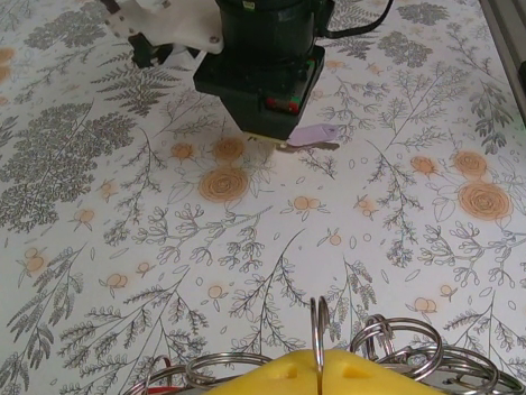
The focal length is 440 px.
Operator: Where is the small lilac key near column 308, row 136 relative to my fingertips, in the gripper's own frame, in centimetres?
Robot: left: 0.5 / down: 3.6 / forward: 30.3
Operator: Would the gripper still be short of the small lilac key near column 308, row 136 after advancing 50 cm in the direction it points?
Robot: no
